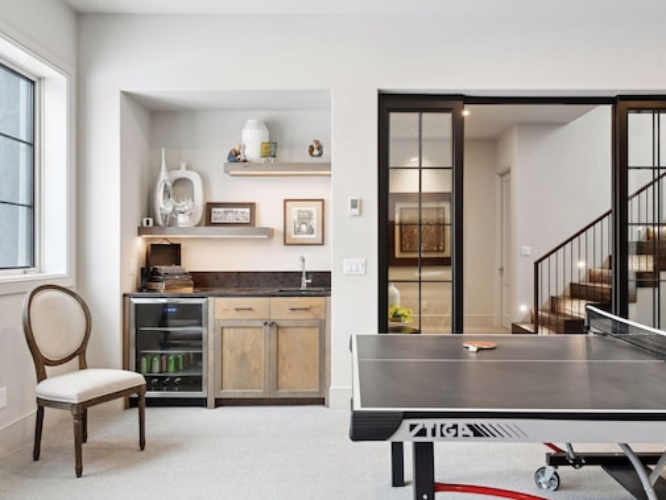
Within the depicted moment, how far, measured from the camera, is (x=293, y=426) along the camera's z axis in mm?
3751

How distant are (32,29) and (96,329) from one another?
82.0 inches

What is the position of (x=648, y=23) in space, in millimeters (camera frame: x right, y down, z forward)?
(2349, -1690, 4036)

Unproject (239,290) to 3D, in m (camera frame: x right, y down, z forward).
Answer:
(-0.73, 0.32, 4.40)

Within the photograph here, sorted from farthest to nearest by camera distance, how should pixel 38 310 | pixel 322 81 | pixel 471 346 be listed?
pixel 322 81 > pixel 38 310 > pixel 471 346

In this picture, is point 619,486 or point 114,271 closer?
point 619,486

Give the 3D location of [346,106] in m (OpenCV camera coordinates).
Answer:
(0.10, -1.07, 4.14)

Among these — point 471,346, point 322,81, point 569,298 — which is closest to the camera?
point 471,346

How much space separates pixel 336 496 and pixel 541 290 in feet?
17.1

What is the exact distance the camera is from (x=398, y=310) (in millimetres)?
4293

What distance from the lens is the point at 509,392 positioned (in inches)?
65.6

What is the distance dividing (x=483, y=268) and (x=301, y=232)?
3959 mm

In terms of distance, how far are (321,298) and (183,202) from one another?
1.47 m

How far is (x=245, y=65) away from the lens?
4.17m

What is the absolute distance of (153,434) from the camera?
3.60m

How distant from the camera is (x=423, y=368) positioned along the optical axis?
6.66 feet

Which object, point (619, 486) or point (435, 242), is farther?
point (435, 242)

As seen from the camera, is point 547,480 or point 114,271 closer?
point 547,480

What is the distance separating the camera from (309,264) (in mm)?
4857

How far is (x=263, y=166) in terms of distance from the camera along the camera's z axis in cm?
455

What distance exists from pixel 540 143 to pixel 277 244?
4086 mm

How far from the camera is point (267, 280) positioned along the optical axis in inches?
191

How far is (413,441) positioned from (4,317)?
2.83 m
